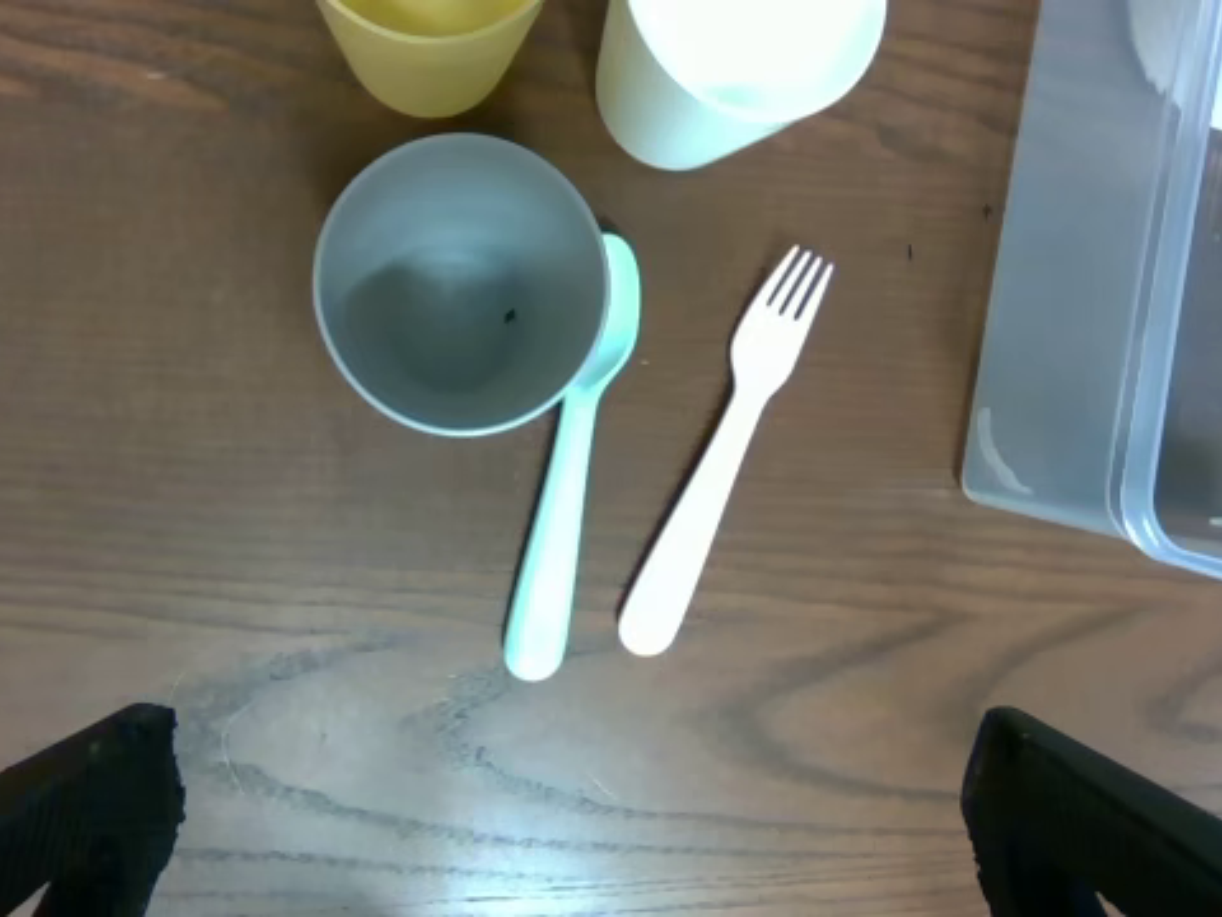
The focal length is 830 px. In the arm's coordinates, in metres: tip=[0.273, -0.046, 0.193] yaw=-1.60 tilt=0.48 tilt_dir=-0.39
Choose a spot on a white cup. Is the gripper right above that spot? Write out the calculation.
White cup: at (721, 67)
Where the gripper would land: (450, 550)
Gap right in the picture ≈ 0.065 m
Gap up in the picture ≈ 0.138 m
Picture right, in the arm's axes = (cos(yaw), sin(yaw)) = (cos(-1.60), sin(-1.60)) = (-0.029, -1.000)
Picture up, in the arm's axes = (-sin(yaw), cos(yaw)) = (1.000, -0.029)
Move = gap right * picture right + gap up * picture up = 0.065 * (-0.029, -1.000) + 0.138 * (1.000, -0.029) = (0.136, -0.069) m
Target = tip + move = (0.273, -0.046) + (0.136, -0.069) = (0.409, -0.115) m
Distance to move = sqrt(0.136^2 + (-0.069)^2) = 0.153 m
Lined up (within 0.02 m)? 0.153 >= 0.02, so no
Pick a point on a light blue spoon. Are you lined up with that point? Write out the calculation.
Light blue spoon: at (546, 582)
Where the gripper would land: (450, 550)
Gap right in the picture ≈ 0.034 m
Gap up in the picture ≈ -0.011 m
Picture right, in the arm's axes = (cos(yaw), sin(yaw)) = (cos(-1.60), sin(-1.60)) = (-0.029, -1.000)
Picture up, in the arm's axes = (-sin(yaw), cos(yaw)) = (1.000, -0.029)
Move = gap right * picture right + gap up * picture up = 0.034 * (-0.029, -1.000) + (-0.011) * (1.000, -0.029) = (-0.012, -0.034) m
Target = tip + move = (0.273, -0.046) + (-0.012, -0.034) = (0.261, -0.080) m
Distance to move = sqrt((-0.012)^2 + (-0.034)^2) = 0.036 m
Lined up (within 0.02 m)? 0.036 >= 0.02, so no
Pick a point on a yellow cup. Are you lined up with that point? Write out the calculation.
Yellow cup: at (428, 49)
Where the gripper would land: (450, 550)
Gap right in the picture ≈ -0.012 m
Gap up in the picture ≈ 0.142 m
Picture right, in the arm's axes = (cos(yaw), sin(yaw)) = (cos(-1.60), sin(-1.60)) = (-0.029, -1.000)
Picture up, in the arm's axes = (-sin(yaw), cos(yaw)) = (1.000, -0.029)
Move = gap right * picture right + gap up * picture up = -0.012 * (-0.029, -1.000) + 0.142 * (1.000, -0.029) = (0.142, 0.008) m
Target = tip + move = (0.273, -0.046) + (0.142, 0.008) = (0.415, -0.038) m
Distance to move = sqrt(0.142^2 + 0.008^2) = 0.142 m
Lined up (within 0.02 m)? 0.142 >= 0.02, so no
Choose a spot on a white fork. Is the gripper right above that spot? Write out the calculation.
White fork: at (772, 329)
Where the gripper would land: (450, 550)
Gap right in the picture ≈ 0.119 m
Gap up in the picture ≈ 0.082 m
Picture right, in the arm's axes = (cos(yaw), sin(yaw)) = (cos(-1.60), sin(-1.60)) = (-0.029, -1.000)
Picture up, in the arm's axes = (-sin(yaw), cos(yaw)) = (1.000, -0.029)
Move = gap right * picture right + gap up * picture up = 0.119 * (-0.029, -1.000) + 0.082 * (1.000, -0.029) = (0.079, -0.121) m
Target = tip + move = (0.273, -0.046) + (0.079, -0.121) = (0.352, -0.167) m
Distance to move = sqrt(0.079^2 + (-0.121)^2) = 0.145 m
Lined up (within 0.02 m)? 0.145 >= 0.02, so no
